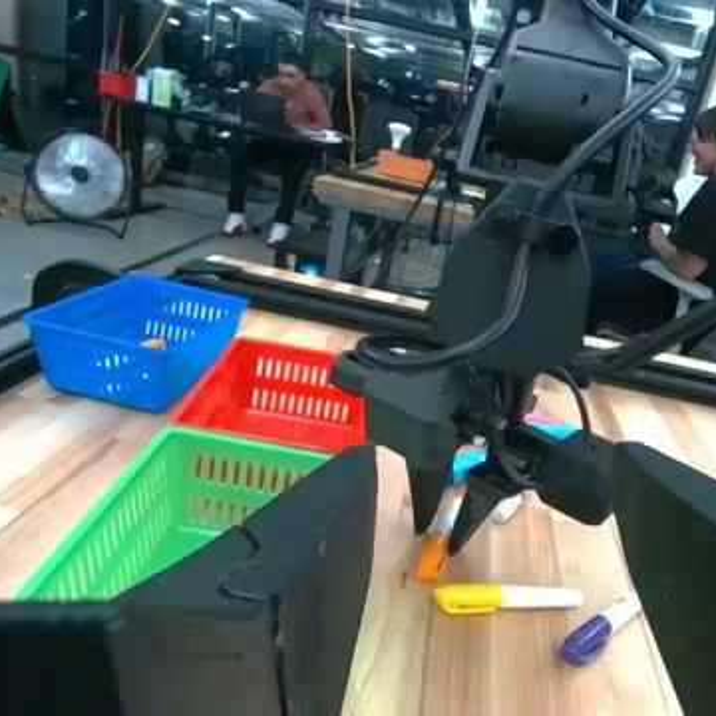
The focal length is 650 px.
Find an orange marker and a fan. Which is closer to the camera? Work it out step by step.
Orange marker: at (434, 555), depth ≈ 38.0 cm
Fan: at (76, 168), depth ≈ 350.1 cm
Depths: 38.0 < 350.1
Closer to the camera: orange marker
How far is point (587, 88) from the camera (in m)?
0.30
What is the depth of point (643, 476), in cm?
9.4
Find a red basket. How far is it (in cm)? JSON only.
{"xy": [263, 398], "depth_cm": 51.0}
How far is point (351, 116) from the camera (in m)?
3.56
